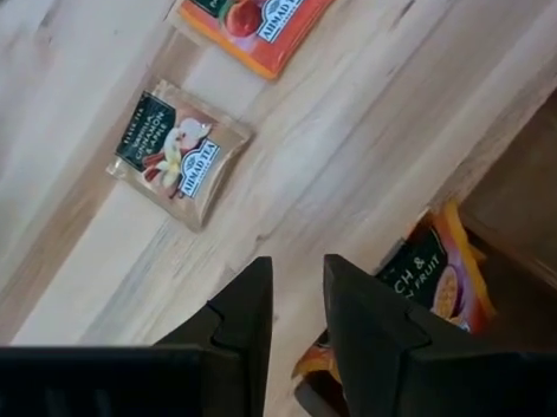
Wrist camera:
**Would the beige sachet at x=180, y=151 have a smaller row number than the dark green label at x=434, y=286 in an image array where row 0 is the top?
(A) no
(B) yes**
B

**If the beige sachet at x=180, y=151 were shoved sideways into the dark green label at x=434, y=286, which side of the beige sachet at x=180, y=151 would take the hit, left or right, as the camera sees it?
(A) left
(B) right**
B

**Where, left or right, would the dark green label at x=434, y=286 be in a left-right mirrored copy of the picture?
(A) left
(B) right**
A

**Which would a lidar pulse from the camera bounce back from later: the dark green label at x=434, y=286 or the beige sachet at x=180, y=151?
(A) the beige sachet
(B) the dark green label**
A

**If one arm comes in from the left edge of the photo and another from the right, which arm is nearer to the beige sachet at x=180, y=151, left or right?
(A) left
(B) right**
A

